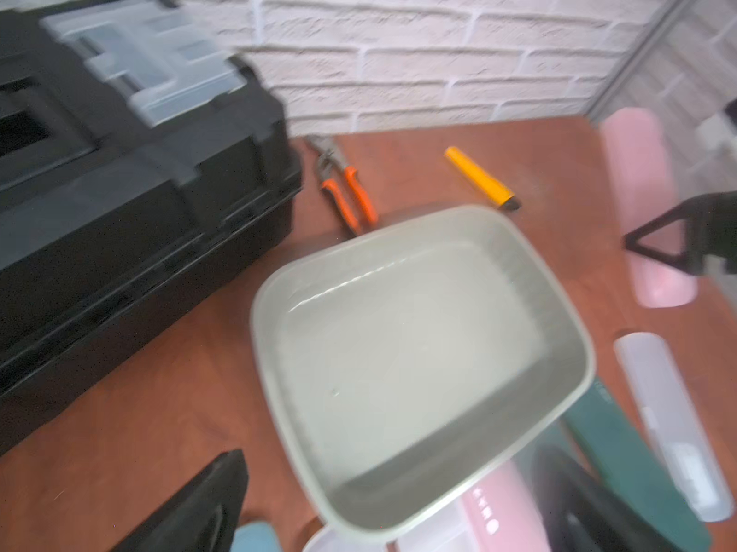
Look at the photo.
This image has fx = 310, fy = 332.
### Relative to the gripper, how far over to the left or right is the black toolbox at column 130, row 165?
Left 7.0 inches.

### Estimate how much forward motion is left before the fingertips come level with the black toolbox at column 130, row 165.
6.2 inches.

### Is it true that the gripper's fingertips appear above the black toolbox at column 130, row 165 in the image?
No.

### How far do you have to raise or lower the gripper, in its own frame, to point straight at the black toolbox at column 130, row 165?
Up 2.4 inches.

